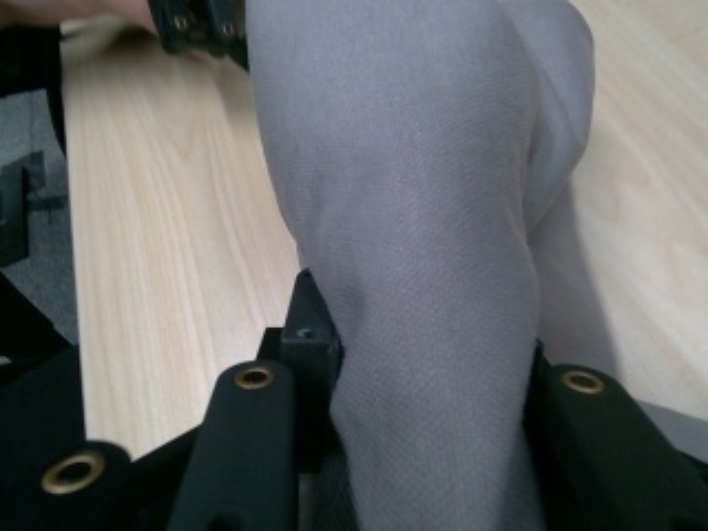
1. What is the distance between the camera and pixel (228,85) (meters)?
around 0.280 m
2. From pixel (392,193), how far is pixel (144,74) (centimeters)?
around 28.3 cm
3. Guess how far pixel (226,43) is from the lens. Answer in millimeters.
around 227 mm
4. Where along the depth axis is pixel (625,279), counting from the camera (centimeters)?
around 18.9 cm
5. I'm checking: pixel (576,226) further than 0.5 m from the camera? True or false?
false
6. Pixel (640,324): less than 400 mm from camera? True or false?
true
